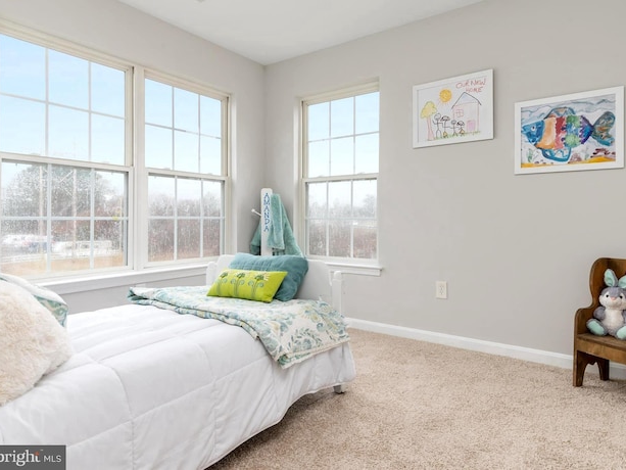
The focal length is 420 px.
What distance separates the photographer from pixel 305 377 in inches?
78.8

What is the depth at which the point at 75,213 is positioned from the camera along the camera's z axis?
2938 mm

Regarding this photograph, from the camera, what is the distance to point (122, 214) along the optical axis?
3232 millimetres

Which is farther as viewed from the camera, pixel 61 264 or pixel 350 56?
pixel 350 56

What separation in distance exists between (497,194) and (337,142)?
1.55 metres

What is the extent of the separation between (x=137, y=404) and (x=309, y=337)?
86 centimetres

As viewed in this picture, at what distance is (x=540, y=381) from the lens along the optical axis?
247cm

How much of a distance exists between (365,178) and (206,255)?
1.60 metres

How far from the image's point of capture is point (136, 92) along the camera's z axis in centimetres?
324

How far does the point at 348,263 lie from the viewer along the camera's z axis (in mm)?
3790

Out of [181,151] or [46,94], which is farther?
[181,151]

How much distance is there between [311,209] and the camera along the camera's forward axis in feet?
13.4

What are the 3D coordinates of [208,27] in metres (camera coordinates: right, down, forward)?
(-0.85, -1.69, 3.41)

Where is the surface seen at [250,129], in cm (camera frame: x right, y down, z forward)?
(-61, -104, 413)

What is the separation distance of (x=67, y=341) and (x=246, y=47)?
125 inches

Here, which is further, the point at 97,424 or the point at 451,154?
the point at 451,154

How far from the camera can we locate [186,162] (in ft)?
12.1

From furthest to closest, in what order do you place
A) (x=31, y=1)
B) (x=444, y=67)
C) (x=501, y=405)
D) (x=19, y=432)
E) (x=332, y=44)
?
(x=332, y=44) > (x=444, y=67) > (x=31, y=1) > (x=501, y=405) > (x=19, y=432)

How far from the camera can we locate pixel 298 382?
1957 mm

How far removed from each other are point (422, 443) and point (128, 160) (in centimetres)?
280

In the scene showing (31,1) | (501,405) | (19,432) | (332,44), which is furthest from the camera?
(332,44)

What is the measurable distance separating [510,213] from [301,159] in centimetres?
203

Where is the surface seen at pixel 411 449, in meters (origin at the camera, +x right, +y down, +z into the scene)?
(0.41, 0.89, 1.75)
